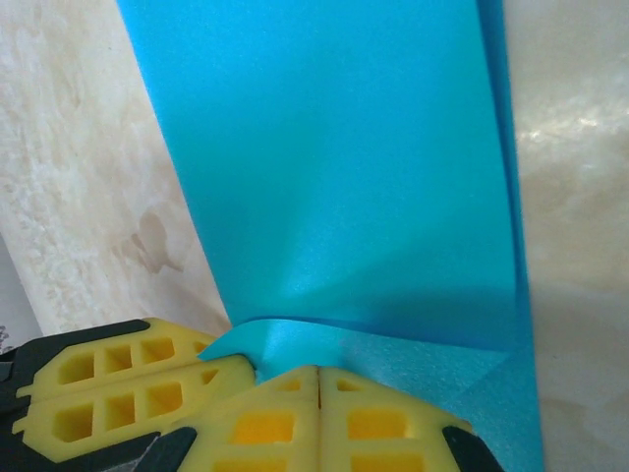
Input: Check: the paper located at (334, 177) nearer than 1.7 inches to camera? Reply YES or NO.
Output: NO.
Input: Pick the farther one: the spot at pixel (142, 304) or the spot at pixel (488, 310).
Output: The spot at pixel (142, 304).
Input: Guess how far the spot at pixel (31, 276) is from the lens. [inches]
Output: 18.0 inches.
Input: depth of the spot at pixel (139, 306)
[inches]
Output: 8.3 inches.
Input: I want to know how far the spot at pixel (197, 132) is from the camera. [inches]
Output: 4.5 inches.
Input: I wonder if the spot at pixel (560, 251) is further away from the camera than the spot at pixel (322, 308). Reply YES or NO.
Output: NO.
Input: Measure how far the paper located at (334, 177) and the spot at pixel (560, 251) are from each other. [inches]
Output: 1.8 inches.
